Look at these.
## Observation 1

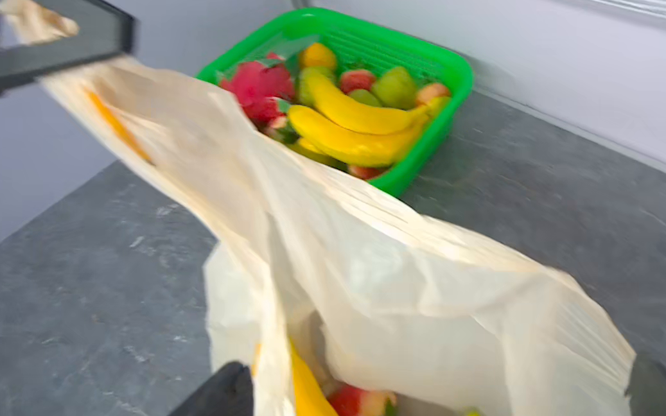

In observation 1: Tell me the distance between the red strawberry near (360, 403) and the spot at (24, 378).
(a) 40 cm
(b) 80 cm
a

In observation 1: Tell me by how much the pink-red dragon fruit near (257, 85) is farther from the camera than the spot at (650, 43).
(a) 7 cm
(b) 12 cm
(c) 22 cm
c

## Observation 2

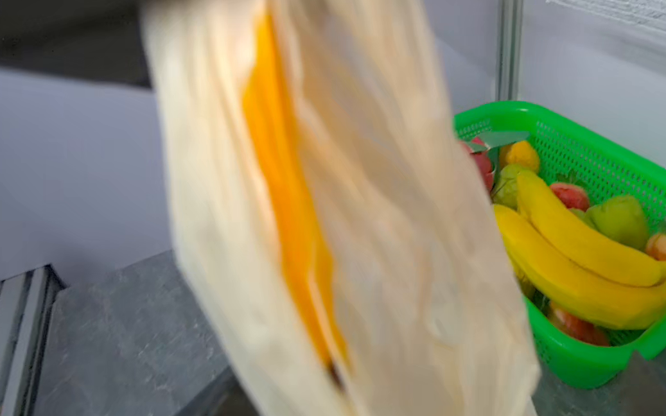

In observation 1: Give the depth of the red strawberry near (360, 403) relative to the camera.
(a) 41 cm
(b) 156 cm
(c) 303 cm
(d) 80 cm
a

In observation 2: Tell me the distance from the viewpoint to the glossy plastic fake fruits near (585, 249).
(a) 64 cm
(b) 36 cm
b

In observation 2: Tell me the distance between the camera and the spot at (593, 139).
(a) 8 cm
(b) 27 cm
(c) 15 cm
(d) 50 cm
d

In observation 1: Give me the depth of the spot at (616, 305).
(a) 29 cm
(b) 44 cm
b

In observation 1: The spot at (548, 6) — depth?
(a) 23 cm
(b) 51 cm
b

